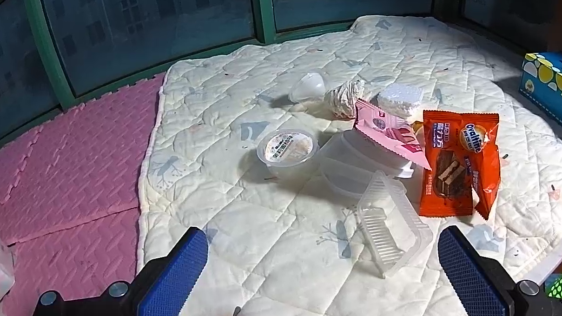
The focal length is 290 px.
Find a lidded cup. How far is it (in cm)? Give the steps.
Pixel: (287, 149)
Edges: (261, 161), (316, 139)
Size in pixels = √((316 - 261)² + (161 - 139)²) = 59 px
Actual size ≈ 6.9 cm
Depth = focal length · actual size / size in pixels = 290 · 6.9 / 59 = 33.9 cm
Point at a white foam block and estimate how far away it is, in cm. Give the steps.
Pixel: (399, 99)
Edges: (379, 92), (420, 106)
Size in pixels = √((420 - 379)² + (106 - 92)²) = 43 px
Actual size ≈ 6.6 cm
Depth = focal length · actual size / size in pixels = 290 · 6.6 / 43 = 44.5 cm
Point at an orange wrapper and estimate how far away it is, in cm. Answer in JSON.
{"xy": [458, 172], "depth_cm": 27.7}
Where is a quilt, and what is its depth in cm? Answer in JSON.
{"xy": [275, 279], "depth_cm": 23.9}
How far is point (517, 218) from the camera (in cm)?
25.9
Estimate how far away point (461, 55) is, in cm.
60.6
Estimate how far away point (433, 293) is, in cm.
21.5
